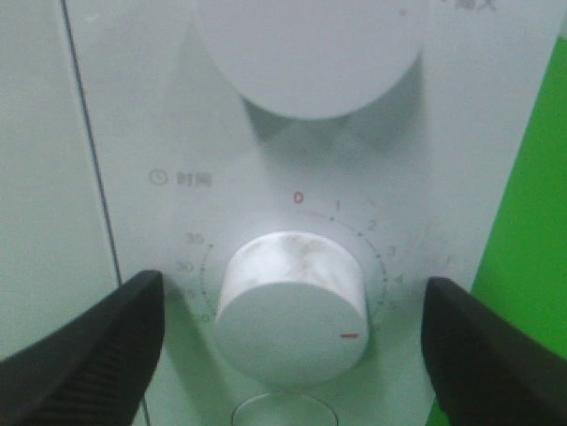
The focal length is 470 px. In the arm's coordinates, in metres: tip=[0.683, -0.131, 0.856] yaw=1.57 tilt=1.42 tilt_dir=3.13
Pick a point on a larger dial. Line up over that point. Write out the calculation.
Larger dial: pixel (309, 42)
Spot straight below the gripper: (300, 305)
Error right in the image: about -0.004 m
Error up in the image: about -0.011 m, after correcting for the viewing angle (in raw pixels, the point is above the landing spot)
Image right, in the arm's axes = (cos(yaw), sin(yaw)) = (cos(1.57), sin(1.57)) = (0.001, 1.000)
Image up, in the arm's axes = (-sin(yaw), cos(yaw)) = (-1.000, 0.001)
Move = error right * image right + error up * image up = -0.004 * (0.001, 1.000) + (-0.011) * (-1.000, 0.001) = (0.011, -0.004) m
Goal = tip + move = (0.683, -0.131) + (0.011, -0.004) = (0.694, -0.135) m
Distance to move = sqrt(0.011^2 + (-0.004)^2) = 0.012 m
Already lined up (within 0.02 m)? 0.012 < 0.02, so yes
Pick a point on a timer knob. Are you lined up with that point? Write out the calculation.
Timer knob: pixel (292, 304)
Spot straight below the gripper: (300, 305)
Error right in the image: about -0.003 m
Error up in the image: about -0.009 m
Image right, in the arm's axes = (cos(yaw), sin(yaw)) = (cos(1.57), sin(1.57)) = (0.001, 1.000)
Image up, in the arm's axes = (-sin(yaw), cos(yaw)) = (-1.000, 0.001)
Move = error right * image right + error up * image up = -0.003 * (0.001, 1.000) + (-0.009) * (-1.000, 0.001) = (0.009, -0.003) m
Goal = tip + move = (0.683, -0.131) + (0.009, -0.003) = (0.692, -0.134) m
Distance to move = sqrt(0.009^2 + (-0.003)^2) = 0.009 m
Lined up (within 0.02 m)? 0.009 < 0.02, so yes
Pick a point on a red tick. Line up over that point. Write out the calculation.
Red tick: pixel (351, 335)
Spot straight below the gripper: (300, 305)
Error right in the image: about 0.012 m
Error up in the image: about -0.010 m
Image right, in the arm's axes = (cos(yaw), sin(yaw)) = (cos(1.57), sin(1.57)) = (0.001, 1.000)
Image up, in the arm's axes = (-sin(yaw), cos(yaw)) = (-1.000, 0.001)
Move = error right * image right + error up * image up = 0.012 * (0.001, 1.000) + (-0.010) * (-1.000, 0.001) = (0.010, 0.012) m
Goal = tip + move = (0.683, -0.131) + (0.010, 0.012) = (0.693, -0.119) m
Distance to move = sqrt(0.010^2 + 0.012^2) = 0.016 m
Already lined up (within 0.02 m)? 0.016 < 0.02, so yes
